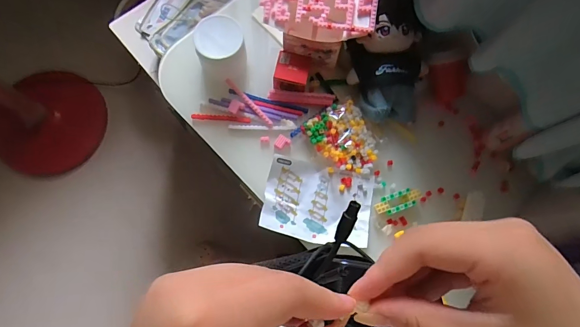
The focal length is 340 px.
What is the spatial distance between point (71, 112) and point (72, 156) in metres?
0.168

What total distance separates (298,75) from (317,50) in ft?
0.157

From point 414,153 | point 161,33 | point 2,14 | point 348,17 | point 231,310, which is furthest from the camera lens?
point 2,14

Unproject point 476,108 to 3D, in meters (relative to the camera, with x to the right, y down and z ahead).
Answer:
(0.312, -0.092, 0.574)

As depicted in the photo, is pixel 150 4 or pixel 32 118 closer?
pixel 150 4

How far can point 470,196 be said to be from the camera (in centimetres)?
53.3

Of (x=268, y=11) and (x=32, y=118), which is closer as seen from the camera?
(x=268, y=11)

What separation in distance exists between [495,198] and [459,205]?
56 mm

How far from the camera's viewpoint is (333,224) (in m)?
0.531

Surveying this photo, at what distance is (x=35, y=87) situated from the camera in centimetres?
118.8

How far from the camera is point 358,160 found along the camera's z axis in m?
0.553

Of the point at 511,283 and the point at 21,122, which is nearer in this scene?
the point at 511,283

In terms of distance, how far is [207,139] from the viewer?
557 millimetres

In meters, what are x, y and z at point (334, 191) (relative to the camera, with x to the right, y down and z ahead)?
(0.071, 0.044, 0.546)

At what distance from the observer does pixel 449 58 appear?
55.2 centimetres

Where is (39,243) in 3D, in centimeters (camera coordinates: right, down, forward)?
(-94.3, 29.8, 129.0)

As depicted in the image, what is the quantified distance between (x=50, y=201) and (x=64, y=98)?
39.4cm

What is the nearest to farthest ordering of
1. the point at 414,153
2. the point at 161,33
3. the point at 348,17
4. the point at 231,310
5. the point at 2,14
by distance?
the point at 231,310 < the point at 348,17 < the point at 414,153 < the point at 161,33 < the point at 2,14

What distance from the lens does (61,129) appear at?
50.07 inches

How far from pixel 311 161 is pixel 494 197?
0.288 metres

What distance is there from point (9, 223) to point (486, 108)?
1.553 metres

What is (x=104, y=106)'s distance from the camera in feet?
4.313

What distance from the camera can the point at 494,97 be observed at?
0.568m
